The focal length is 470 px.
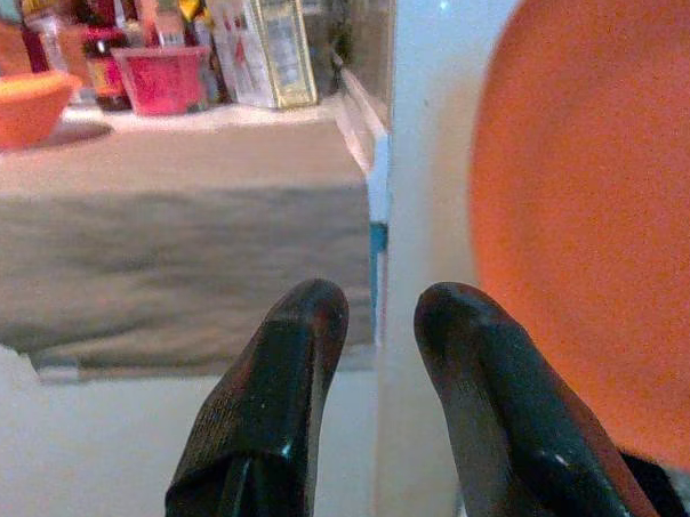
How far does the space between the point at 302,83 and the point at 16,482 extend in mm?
607

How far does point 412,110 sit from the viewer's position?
327mm

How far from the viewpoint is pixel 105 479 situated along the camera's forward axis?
1.709 feet

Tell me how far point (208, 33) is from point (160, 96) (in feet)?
0.45

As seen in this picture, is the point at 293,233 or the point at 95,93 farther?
the point at 95,93

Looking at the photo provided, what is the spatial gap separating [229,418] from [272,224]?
11.98 inches

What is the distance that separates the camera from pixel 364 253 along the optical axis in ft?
1.24

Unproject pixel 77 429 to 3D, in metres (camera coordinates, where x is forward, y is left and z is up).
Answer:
(0.478, 0.280, -0.179)

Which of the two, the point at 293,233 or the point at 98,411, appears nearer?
the point at 293,233

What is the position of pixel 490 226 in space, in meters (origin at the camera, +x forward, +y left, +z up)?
(0.273, -0.086, 0.019)

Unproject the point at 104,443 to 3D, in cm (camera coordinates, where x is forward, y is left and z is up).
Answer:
(49.0, 25.7, -19.8)

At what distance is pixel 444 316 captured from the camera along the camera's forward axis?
88 millimetres

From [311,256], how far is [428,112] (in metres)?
0.14

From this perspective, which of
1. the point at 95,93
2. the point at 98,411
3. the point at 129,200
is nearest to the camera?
the point at 129,200

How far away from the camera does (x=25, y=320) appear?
1.268ft

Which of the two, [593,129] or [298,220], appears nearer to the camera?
[593,129]

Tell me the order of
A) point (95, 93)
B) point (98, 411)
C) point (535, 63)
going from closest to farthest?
point (535, 63), point (98, 411), point (95, 93)

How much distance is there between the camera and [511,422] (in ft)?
0.20

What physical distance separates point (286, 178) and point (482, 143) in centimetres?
15.7

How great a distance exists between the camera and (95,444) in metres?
0.49

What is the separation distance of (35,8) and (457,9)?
2.212 feet

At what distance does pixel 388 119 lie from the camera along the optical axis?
1.084ft

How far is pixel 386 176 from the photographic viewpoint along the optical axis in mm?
351
